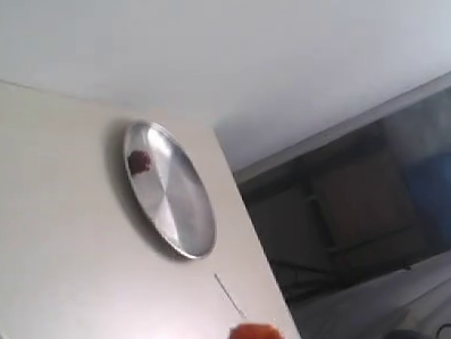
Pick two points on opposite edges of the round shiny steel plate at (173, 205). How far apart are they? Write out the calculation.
Actual size ≈ 19.6 cm
Edges: (135, 122), (202, 256)
Size in pixels = √((202 - 135)² + (256 - 122)²) = 150 px
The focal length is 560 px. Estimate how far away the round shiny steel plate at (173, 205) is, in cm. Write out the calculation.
Distance from the camera = focal length × actual size / size in pixels = 560 × 19.6 / 150 = 73.2 cm
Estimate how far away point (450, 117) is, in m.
3.101
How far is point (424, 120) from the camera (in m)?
3.154
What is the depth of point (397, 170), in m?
3.329
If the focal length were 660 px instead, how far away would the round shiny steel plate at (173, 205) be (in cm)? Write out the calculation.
Distance from the camera = focal length × actual size / size in pixels = 660 × 19.6 / 150 = 86.2 cm
